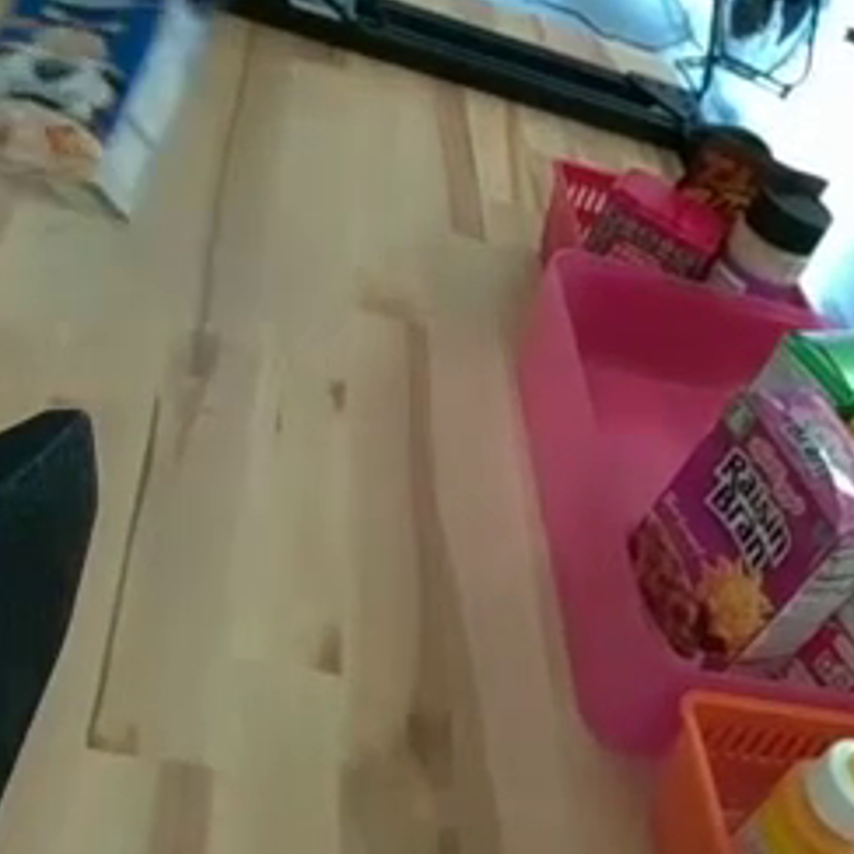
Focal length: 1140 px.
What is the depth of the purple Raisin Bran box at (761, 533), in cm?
43.6
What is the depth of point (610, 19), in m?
3.302
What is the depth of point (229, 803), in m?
0.377
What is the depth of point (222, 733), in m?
0.394
